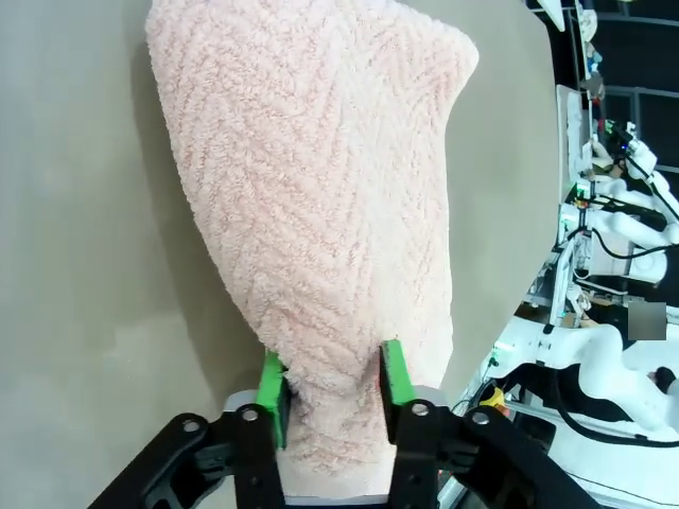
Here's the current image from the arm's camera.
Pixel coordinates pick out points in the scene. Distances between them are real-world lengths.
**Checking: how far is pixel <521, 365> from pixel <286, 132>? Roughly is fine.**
1139 millimeters

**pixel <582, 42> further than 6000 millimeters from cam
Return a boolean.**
False

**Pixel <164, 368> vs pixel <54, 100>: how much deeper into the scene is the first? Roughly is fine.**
59 millimeters

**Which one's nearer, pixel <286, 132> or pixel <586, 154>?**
Pixel <286, 132>

